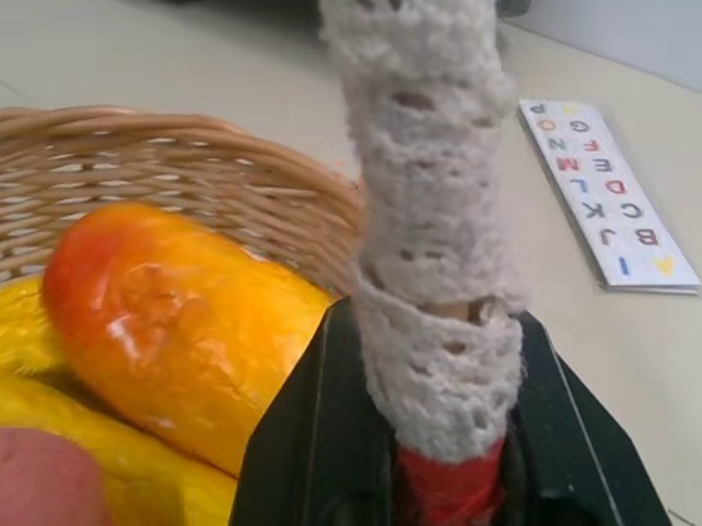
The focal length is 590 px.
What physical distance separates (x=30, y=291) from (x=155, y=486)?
77mm

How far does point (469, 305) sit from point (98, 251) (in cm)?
14.3

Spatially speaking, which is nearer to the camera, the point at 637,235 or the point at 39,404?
the point at 39,404

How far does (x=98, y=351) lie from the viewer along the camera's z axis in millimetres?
162

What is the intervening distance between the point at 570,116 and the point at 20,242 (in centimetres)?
40.3

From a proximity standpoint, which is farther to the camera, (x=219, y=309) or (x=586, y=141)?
(x=586, y=141)

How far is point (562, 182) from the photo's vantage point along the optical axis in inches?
15.53

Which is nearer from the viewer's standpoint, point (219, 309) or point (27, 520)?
point (27, 520)

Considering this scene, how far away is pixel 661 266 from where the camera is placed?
33.3cm

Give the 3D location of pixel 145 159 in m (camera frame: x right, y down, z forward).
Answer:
(-0.073, -0.037, 0.210)

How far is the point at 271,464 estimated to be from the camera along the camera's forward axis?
0.06 m

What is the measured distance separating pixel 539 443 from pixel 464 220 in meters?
0.03

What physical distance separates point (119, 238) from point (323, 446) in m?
0.13

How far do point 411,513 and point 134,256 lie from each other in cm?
12.9

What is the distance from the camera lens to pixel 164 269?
0.548 feet

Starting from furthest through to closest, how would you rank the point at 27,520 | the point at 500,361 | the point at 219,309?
1. the point at 219,309
2. the point at 27,520
3. the point at 500,361

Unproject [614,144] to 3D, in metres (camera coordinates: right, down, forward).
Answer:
(0.200, -0.090, 0.436)

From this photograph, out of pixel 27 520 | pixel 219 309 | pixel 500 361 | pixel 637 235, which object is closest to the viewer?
pixel 500 361

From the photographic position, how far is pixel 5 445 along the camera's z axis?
0.404 ft

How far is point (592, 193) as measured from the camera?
38.6 cm

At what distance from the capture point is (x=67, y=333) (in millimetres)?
167

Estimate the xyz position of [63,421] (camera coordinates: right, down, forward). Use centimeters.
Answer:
(-7.3, 4.0, 15.2)

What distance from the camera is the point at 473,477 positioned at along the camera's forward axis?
0.197 feet
